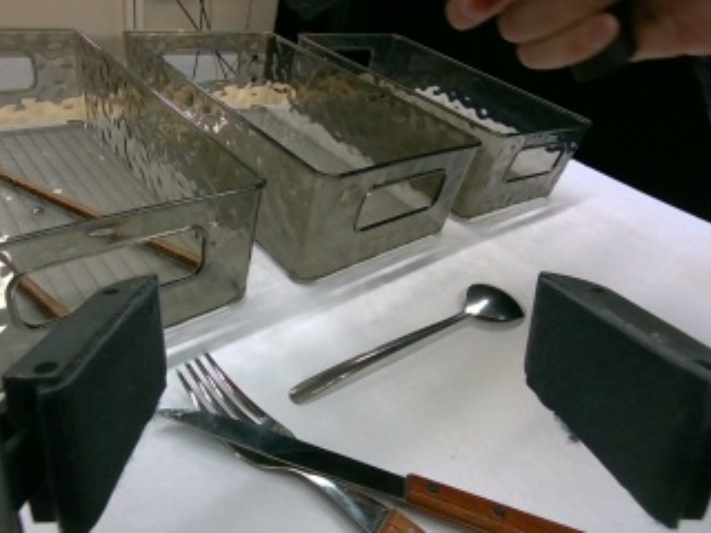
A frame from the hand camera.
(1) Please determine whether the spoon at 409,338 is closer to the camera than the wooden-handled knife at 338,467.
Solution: no
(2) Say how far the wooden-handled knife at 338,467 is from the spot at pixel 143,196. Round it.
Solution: about 23cm
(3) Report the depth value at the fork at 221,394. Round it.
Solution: about 22cm
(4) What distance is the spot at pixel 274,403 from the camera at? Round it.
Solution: about 22cm
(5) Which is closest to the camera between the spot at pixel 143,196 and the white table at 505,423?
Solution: the white table at 505,423
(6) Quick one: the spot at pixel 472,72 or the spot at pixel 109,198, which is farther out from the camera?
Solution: the spot at pixel 472,72
